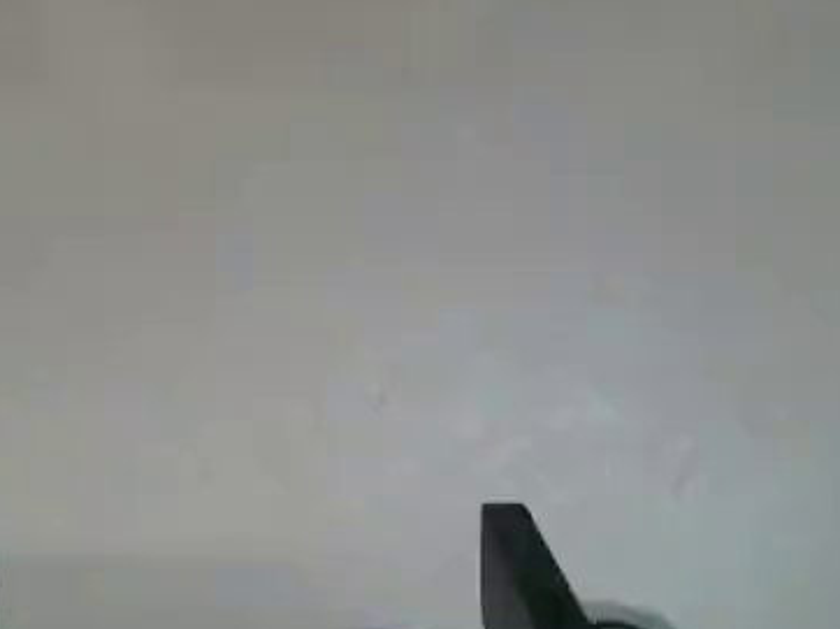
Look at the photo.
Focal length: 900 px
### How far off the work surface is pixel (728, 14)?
Its height is 0.0 cm.

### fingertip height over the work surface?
The tips are 9.6 cm up.

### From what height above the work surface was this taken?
The camera is at 23.2 cm.

